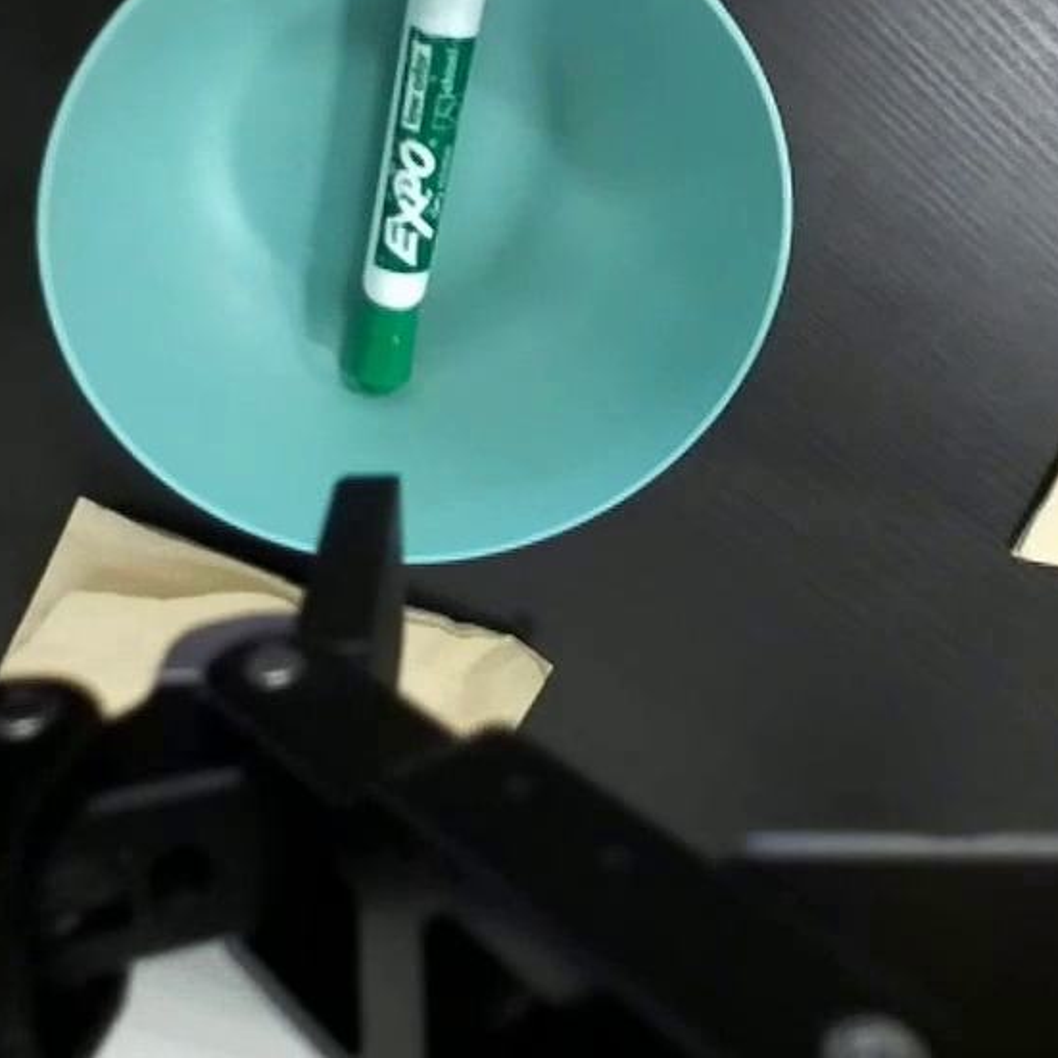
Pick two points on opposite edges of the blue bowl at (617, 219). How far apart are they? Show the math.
Actual size: about 17.1 cm
Edges: (44, 170), (787, 253)
Size in the image = sqrt((787 - 44)^2 + (253 - 170)^2) = 748 px
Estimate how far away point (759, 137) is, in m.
0.33
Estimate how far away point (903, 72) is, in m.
0.39
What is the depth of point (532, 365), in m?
0.40
